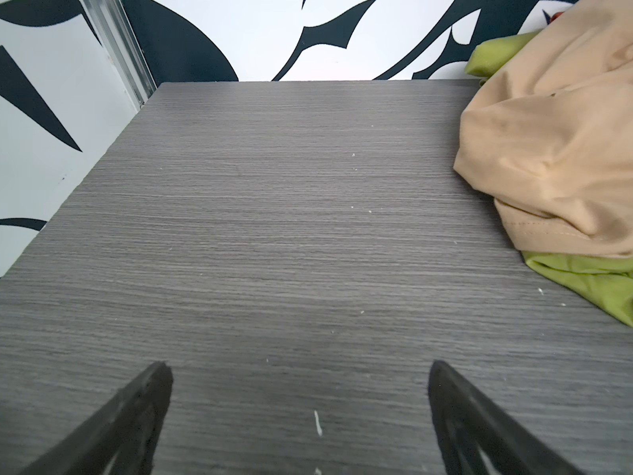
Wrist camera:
(1) If this photo were rotated 180 degrees, would the tan cloth near <564, 121> end up right of centre?
1: yes
2: no
Solution: 2
(2) After a top-bottom mirror of this image, would the tan cloth near <564, 121> sit in the left or right half?
1: left
2: right
Solution: 2
